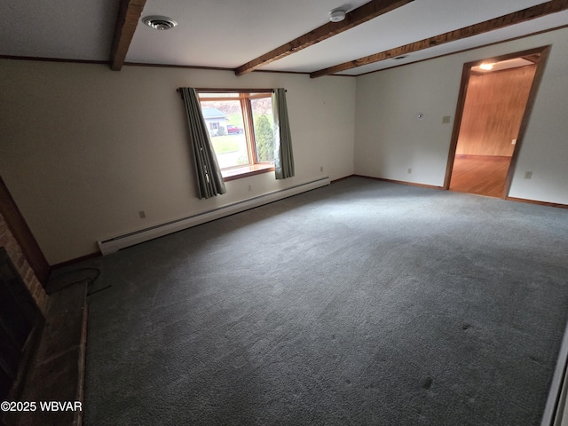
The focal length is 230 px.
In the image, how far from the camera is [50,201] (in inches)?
104

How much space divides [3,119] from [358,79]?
563cm

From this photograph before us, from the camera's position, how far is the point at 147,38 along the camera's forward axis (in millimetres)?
2164

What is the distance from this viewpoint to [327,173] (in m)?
5.35

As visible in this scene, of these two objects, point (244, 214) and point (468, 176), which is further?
point (468, 176)

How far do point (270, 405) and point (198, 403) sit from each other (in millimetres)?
396

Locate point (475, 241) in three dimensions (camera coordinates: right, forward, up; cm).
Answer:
(213, 262, -32)

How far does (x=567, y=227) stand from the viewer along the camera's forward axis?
274 centimetres

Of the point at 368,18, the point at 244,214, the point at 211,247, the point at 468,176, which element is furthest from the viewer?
the point at 468,176

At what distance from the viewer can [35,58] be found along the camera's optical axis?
7.61ft

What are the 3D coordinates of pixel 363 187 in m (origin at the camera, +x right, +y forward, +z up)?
(1.67, 4.95, 0.53)

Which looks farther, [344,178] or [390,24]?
[344,178]

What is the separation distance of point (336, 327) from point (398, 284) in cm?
76

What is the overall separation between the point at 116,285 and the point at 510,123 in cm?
898

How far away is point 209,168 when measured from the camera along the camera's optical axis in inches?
139

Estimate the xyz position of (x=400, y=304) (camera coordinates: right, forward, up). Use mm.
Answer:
(912, 1833, -717)

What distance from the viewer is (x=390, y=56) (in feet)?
10.9

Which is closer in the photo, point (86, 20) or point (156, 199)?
point (86, 20)

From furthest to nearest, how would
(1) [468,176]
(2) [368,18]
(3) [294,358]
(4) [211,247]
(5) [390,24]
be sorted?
(1) [468,176]
(4) [211,247]
(5) [390,24]
(2) [368,18]
(3) [294,358]

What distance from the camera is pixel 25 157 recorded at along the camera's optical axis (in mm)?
2447

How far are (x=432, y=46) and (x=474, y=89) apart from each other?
17.0 ft

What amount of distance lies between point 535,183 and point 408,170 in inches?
72.5

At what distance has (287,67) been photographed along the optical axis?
391cm
